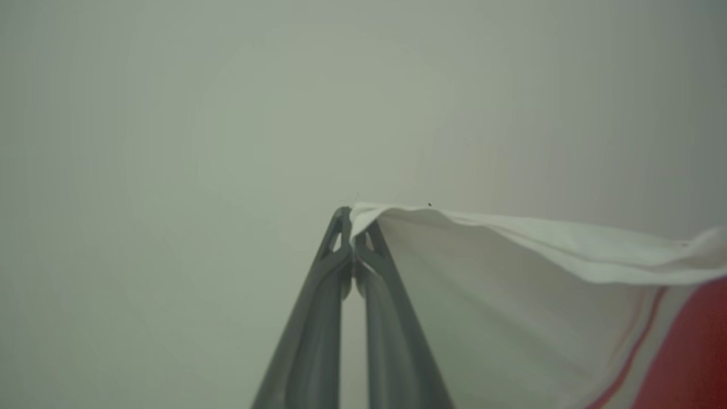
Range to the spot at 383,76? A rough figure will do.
31 cm
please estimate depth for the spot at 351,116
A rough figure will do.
31 cm
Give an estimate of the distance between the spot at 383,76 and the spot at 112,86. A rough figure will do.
32 cm
